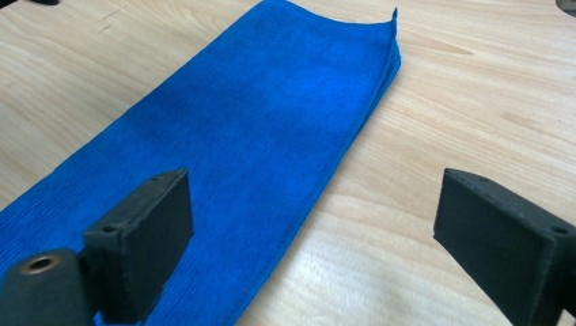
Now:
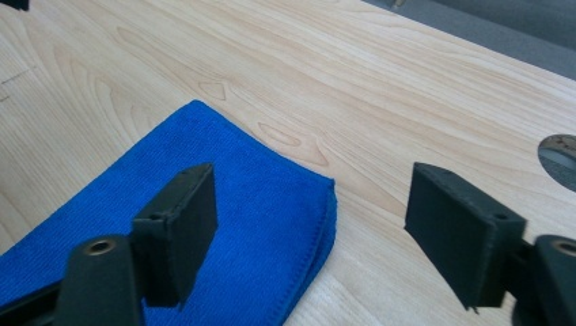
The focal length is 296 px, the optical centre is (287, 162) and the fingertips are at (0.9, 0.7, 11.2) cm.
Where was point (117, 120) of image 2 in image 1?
[202, 26]
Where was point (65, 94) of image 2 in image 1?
[155, 18]
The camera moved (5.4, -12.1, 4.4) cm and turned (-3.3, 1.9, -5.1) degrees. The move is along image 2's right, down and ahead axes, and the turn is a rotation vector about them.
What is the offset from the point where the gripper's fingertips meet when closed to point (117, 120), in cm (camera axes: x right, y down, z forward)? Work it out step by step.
Match in image 1: (202, 26)
Lens distortion: small
Without the rotation = (202, 26) rotated by (3.3, -1.9, 5.1) degrees = (202, -5)
Parallax in y = -5 − 120 = -125 px
Pixels from centre = -5 − 162 = -167 px
Depth = (focal length × move down − pixels from centre × move ahead) / parallax = (296 × (-12.1) − (-167) × 4.4) / (-125) = (-3581.6 − (-734.8)) / (-125) = -2846.8 / (-125) = 22.8 cm
Right of the camera = (x − centre x) × depth / focal length = (117 − 287) × 22.8 / 296 = -13.1 cm
Down from the camera = (y − centre y) × depth / focal length = (120 − 162) × 22.8 / 296 = -3.2 cm
From the fingertips = (right, down, depth) − fingertips = (-13.1, -3.2, 22.8) − (0.9, 0.7, 11.2) = (-14.0, -3.9, 11.6) cm
Between the fingers? no
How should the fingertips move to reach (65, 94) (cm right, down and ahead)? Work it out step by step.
Match in image 1: (155, 18)
Lens distortion: small
Without the rotation = (155, 18) rotated by (3.3, -1.9, 5.1) degrees = (153, -18)
Parallax in y = -18 − 94 = -112 px
Pixels from centre = -18 − 162 = -180 px
Depth = (focal length × move down − pixels from centre × move ahead) / parallax = (296 × (-12.1) − (-180) × 4.4) / (-112) = (-3581.6 − (-792)) / (-112) = -2789.6 / (-112) = 24.9 cm
Right of the camera = (x − centre x) × depth / focal length = (65 − 287) × 24.9 / 296 = -18.7 cm
Down from the camera = (y − centre y) × depth / focal length = (94 − 162) × 24.9 / 296 = -5.7 cm
From the fingertips = (right, down, depth) − fingertips = (-18.7, -5.7, 24.9) − (0.9, 0.7, 11.2) = (-19.6, -6.4, 13.7) cm
Between the fingers? no
